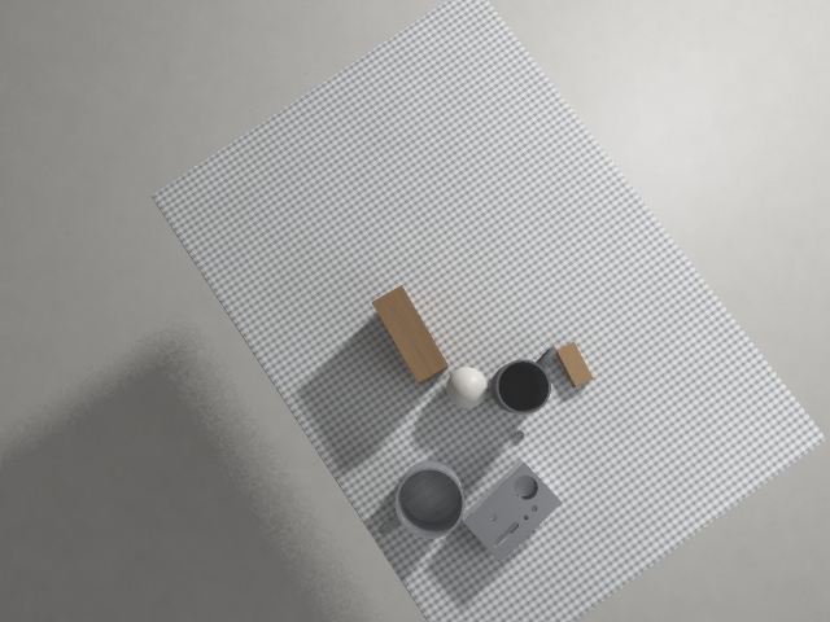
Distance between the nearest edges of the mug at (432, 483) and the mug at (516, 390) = 4 inches
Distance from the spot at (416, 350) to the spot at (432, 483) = 8 inches
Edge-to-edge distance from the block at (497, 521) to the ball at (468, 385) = 4 inches
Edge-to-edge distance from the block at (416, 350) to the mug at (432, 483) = 4 inches
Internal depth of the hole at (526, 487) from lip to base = 1 inch
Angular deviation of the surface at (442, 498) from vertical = 90 deg
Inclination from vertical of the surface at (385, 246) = 90 deg
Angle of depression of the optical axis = 82 deg
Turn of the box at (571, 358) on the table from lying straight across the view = 64 deg
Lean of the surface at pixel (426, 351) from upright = 90 deg
